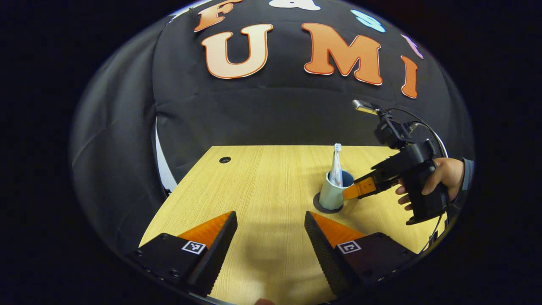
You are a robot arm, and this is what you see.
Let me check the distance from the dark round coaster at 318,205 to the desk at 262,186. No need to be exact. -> Approx. 20 centimetres
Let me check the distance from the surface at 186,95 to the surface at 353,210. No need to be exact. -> Approx. 85 centimetres
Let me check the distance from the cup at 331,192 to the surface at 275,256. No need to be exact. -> Approx. 22 centimetres
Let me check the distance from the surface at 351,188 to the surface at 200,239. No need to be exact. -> Approx. 29 centimetres
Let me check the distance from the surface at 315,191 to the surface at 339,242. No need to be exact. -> Approx. 35 centimetres
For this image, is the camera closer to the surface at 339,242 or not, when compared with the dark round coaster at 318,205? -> Yes
